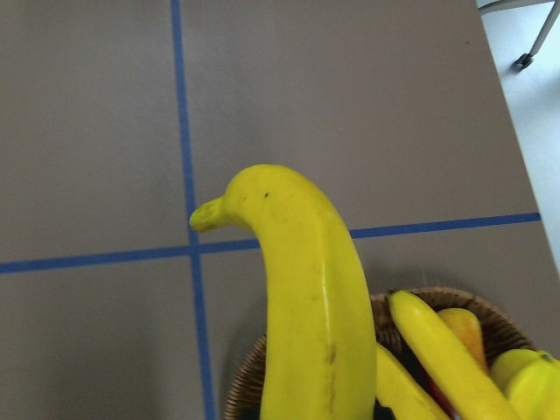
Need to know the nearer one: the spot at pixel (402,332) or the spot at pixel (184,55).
spot at pixel (402,332)
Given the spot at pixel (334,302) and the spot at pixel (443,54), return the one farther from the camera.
spot at pixel (443,54)
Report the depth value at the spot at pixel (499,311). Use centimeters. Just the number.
37
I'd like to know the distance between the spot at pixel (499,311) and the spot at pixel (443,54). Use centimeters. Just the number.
33
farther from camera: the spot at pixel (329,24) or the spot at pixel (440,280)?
spot at pixel (329,24)
